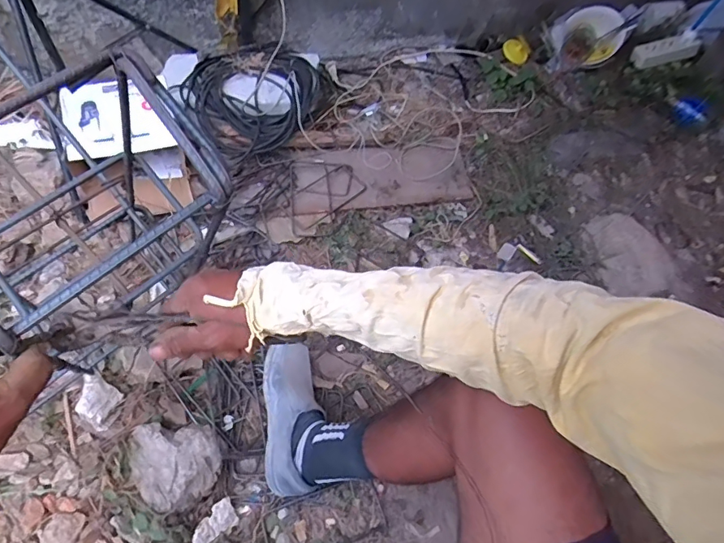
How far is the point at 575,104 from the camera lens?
51.33 inches

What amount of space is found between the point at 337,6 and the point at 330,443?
41.80 inches

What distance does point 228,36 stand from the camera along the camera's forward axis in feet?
3.837

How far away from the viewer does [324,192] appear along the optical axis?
1096 mm

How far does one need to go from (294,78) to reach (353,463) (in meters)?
0.860

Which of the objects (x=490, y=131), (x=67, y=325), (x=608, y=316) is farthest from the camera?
(x=490, y=131)

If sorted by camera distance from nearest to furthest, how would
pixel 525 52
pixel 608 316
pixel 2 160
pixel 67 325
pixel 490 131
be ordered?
pixel 608 316 → pixel 67 325 → pixel 2 160 → pixel 490 131 → pixel 525 52

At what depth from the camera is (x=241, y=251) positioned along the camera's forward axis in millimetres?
1028

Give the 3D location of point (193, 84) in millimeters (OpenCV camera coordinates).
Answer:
(-409, -452, 1119)

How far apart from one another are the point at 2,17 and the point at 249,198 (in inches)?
28.63

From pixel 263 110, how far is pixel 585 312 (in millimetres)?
984

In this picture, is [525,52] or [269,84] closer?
[269,84]

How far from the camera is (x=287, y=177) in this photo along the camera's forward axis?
3.627 feet

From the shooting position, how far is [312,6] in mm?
1203

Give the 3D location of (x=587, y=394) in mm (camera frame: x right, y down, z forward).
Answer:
(133, 74, 306)

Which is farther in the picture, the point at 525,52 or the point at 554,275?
the point at 525,52

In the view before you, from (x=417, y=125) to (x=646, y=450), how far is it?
1056 mm

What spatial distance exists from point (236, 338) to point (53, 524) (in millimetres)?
567

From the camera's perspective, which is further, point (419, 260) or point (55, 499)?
point (419, 260)

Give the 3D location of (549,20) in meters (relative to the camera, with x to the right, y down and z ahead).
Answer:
(0.471, -0.640, 1.287)

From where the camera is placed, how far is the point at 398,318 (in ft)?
1.187

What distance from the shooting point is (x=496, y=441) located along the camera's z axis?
48.2 cm

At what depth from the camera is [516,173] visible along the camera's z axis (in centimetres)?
114.8
